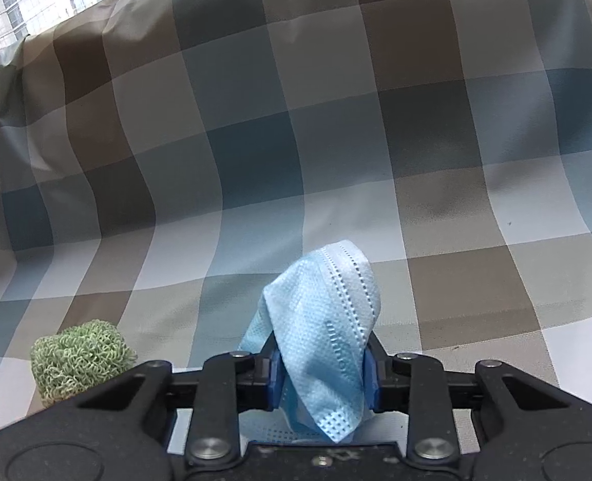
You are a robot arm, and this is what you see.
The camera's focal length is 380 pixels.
Prompt: Find the real distance, not the image one, between the green knitted scrubby @ 79,359 and the checked cloth @ 469,164. Give it in cm. Answer in JSON.
Response: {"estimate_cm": 26}

Prompt: Find the real distance, not the image one, between the spot at pixel 360,73 and the crumpled blue face mask @ 325,318. Give it in cm. Answer in JSON.
Response: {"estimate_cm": 18}

Prompt: Find the real distance, not the image one, between the spot at pixel 548,84 and the spot at pixel 411,253. Give it in cm. Answer in JSON.
Response: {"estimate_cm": 16}

Prompt: Find the real distance, not the image one, between the spot at pixel 310,288 and the spot at pixel 39,382. Give it in cm. Answer in JSON.
Response: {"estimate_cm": 14}

Prompt: Find the real distance, not the image one, between the spot at pixel 423,241 and the spot at pixel 447,190. Give it in cm. Answer in JSON.
Response: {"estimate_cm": 4}

Prompt: What is the distance between the camera and the spot at pixel 310,288? Give it in cm. Answer in JSON.
Response: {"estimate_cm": 12}

